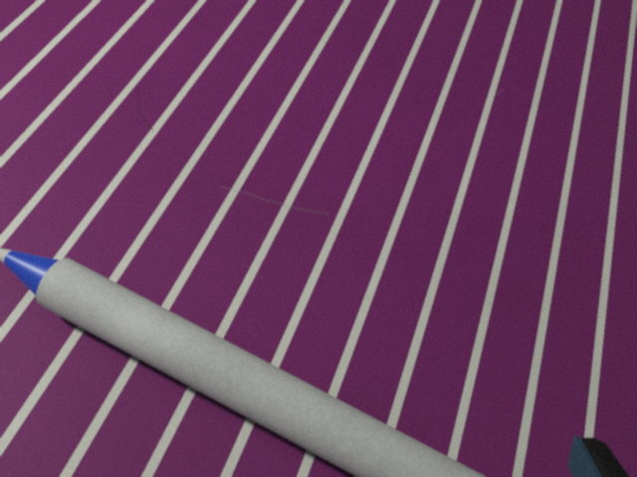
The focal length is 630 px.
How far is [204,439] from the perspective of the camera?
0.134 meters

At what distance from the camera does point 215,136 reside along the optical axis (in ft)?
0.598

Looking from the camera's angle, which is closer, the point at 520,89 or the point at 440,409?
the point at 440,409

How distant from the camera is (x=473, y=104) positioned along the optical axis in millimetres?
205

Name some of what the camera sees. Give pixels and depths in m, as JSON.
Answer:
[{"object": "marker", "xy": [228, 373], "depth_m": 0.130}]

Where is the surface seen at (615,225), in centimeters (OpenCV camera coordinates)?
(8.7, -0.4, 18.5)

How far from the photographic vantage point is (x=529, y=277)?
0.170 meters

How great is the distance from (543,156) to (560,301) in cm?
5.2

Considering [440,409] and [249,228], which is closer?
[440,409]

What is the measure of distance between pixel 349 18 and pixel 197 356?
0.142m

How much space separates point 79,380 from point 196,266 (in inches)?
1.50

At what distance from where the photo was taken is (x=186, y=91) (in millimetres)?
191

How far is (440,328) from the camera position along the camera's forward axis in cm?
15.7

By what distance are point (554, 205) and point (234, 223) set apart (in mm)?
94

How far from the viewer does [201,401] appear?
138mm

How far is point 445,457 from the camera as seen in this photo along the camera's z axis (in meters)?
0.129

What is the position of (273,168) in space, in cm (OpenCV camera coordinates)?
(-1.3, -2.0, 17.9)

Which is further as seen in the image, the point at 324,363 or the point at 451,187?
the point at 451,187
